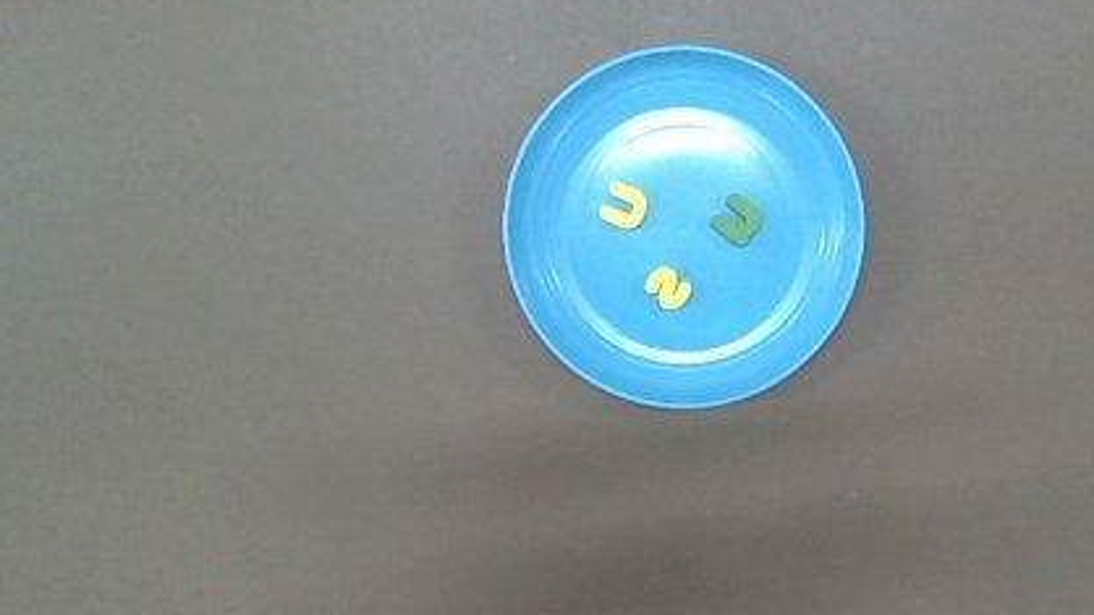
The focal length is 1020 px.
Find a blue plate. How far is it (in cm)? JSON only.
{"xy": [681, 197], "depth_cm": 57.1}
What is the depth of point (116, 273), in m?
0.576
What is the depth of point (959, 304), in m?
0.589
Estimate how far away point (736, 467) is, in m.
0.601
